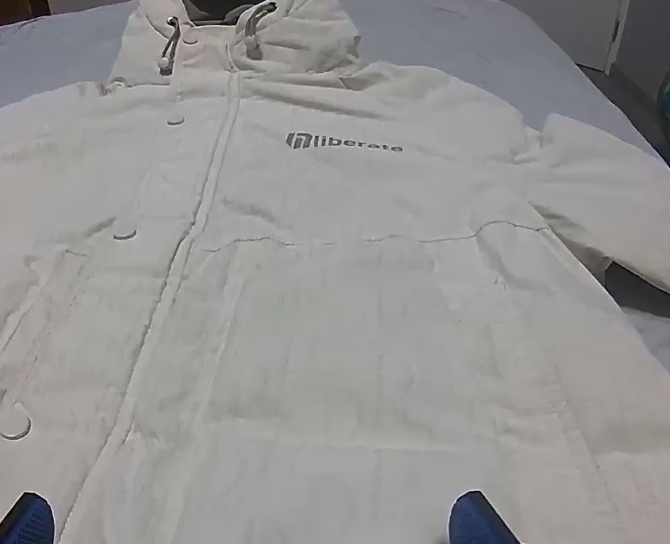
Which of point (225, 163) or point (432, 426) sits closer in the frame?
point (432, 426)

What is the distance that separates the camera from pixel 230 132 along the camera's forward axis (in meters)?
0.358

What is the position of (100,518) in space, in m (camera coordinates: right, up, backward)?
(-0.078, -0.081, -0.132)

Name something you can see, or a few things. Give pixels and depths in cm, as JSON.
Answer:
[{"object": "grey chest lettering", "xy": [332, 141], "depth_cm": 34.7}]

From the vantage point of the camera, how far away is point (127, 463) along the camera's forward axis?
15.3 cm

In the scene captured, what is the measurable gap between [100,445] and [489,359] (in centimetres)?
16.1

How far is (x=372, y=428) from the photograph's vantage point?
16.4 cm

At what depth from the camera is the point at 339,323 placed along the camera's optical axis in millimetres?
209

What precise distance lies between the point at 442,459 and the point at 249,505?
0.067 m

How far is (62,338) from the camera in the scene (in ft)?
0.670

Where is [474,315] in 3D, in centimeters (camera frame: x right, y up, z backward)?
(6.5, -1.8, -21.8)

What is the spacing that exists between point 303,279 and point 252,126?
0.595 feet

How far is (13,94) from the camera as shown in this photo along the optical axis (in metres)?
0.545

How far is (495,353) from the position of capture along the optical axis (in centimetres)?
19.5

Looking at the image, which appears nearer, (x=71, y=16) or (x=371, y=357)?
(x=371, y=357)

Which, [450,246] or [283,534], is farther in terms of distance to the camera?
[450,246]

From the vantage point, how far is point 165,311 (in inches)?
8.67

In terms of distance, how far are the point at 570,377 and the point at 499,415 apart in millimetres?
39
